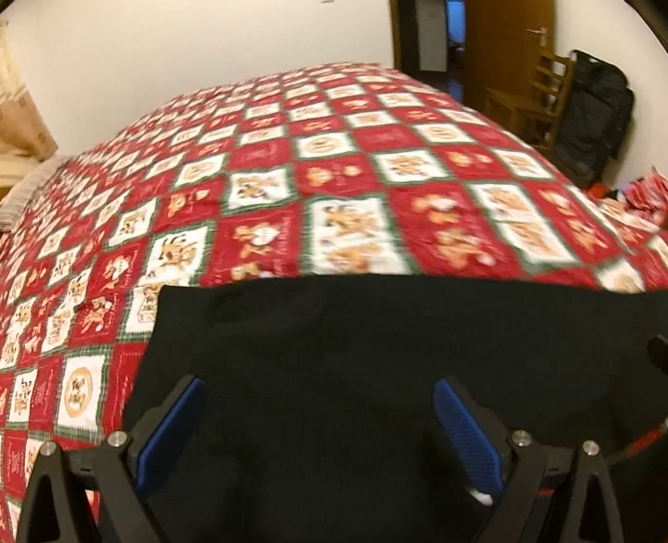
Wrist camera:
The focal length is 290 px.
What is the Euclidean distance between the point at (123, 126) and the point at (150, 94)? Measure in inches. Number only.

11.8

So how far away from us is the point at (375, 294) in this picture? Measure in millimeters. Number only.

200

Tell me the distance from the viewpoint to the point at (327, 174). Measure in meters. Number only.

0.341

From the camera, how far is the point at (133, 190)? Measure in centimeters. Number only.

40.9

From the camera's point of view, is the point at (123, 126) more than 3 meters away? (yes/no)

No

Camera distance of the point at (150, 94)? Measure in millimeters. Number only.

1356

